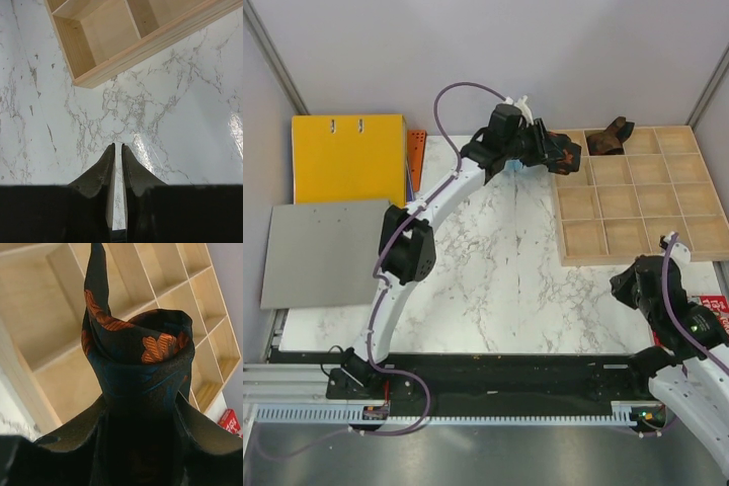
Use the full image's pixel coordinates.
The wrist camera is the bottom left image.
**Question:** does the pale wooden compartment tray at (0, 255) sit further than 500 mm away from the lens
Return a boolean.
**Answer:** false

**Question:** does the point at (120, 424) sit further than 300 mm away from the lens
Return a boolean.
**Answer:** false

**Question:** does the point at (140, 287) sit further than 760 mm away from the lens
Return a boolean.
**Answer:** false

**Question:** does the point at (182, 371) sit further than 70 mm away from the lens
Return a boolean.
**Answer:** true

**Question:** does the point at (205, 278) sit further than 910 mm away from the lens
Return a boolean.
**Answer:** false

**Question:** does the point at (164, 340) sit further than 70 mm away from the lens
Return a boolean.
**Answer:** true

